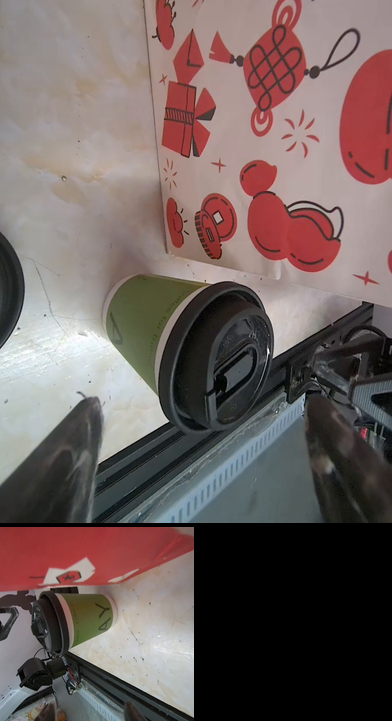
Within 1 centimeter, is the end effector aimed at the cup at 89,616? (yes/no) -> No
Robot, how far forward along the tool axis is the cup at 89,616 from your fingertips? Measure in cm. -> About 11.1 centimeters
